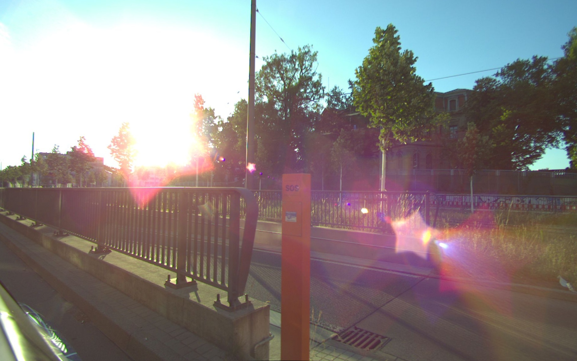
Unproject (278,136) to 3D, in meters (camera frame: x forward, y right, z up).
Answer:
(43.61, -0.76, 6.12)

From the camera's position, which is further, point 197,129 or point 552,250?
point 197,129

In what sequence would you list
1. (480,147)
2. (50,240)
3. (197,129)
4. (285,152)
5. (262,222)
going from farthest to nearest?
(285,152) → (480,147) → (197,129) → (262,222) → (50,240)

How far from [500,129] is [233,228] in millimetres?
39595

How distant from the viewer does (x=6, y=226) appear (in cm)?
1016

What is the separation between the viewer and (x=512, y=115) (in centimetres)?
3662

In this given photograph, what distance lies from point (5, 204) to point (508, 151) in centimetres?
4631

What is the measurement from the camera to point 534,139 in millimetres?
39677

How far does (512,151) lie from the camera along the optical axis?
37.1 metres

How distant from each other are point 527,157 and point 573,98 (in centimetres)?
1688

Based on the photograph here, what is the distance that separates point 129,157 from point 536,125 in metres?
43.5

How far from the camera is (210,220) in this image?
11.4 meters

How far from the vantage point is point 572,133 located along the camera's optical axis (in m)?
49.5

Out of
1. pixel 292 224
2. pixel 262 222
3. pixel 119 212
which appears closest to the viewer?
pixel 119 212

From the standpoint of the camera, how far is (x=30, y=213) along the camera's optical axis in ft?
27.9

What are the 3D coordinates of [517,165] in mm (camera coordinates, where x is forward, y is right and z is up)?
(36323, 28346, 1670)

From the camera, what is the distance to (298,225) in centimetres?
878

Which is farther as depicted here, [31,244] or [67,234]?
[31,244]

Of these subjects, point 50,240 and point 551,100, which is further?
point 551,100

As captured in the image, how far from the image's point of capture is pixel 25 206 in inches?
355

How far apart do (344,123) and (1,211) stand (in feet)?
117

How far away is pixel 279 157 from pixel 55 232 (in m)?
49.2

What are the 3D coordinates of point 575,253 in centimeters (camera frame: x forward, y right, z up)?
(665, 645, -158)
